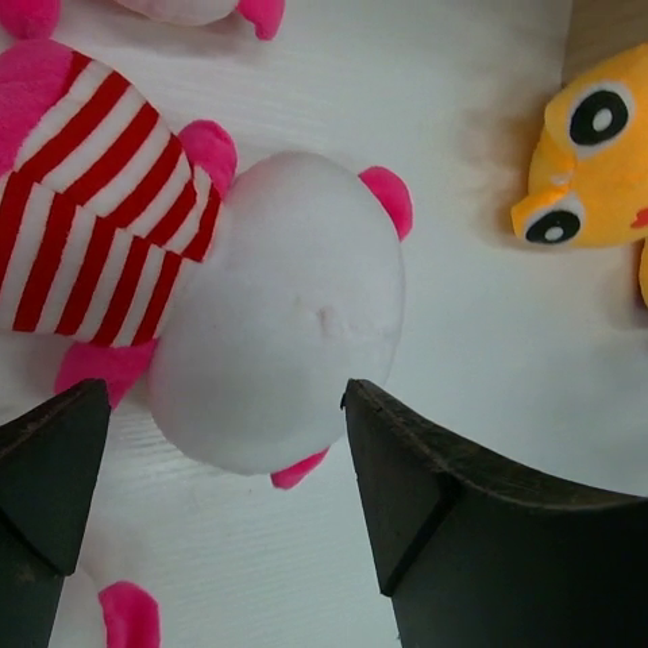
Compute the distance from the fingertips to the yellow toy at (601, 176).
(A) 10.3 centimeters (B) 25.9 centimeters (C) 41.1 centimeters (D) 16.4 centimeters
(B) 25.9 centimeters
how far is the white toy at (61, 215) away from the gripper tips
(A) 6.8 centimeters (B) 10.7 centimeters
(A) 6.8 centimeters
